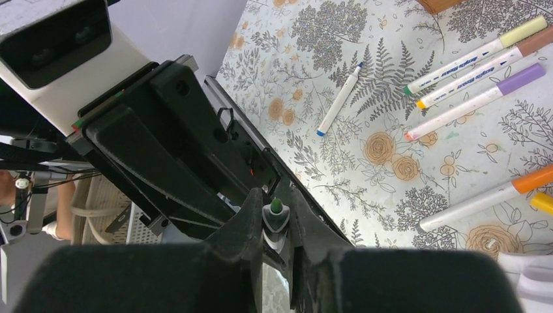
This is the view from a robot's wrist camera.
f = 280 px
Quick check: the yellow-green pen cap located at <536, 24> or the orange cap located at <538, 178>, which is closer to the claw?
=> orange cap
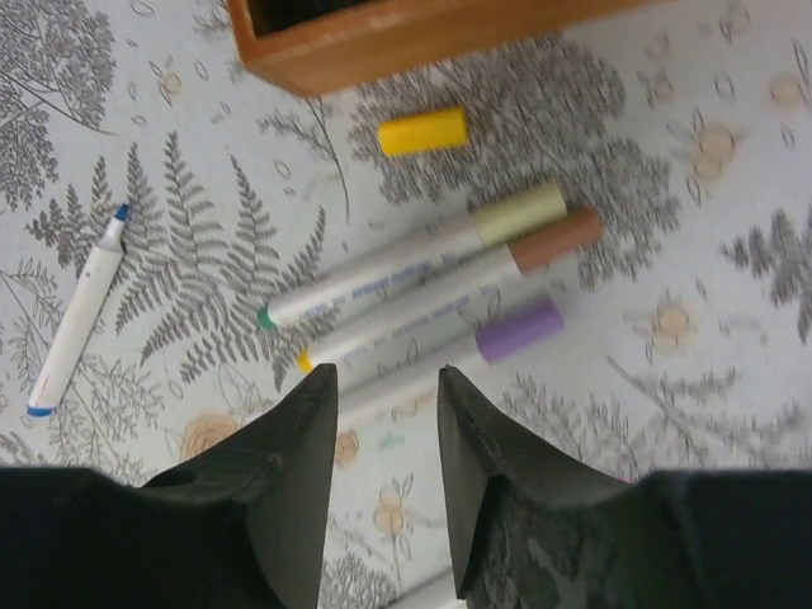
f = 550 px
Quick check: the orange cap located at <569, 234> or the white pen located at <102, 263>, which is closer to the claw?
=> orange cap
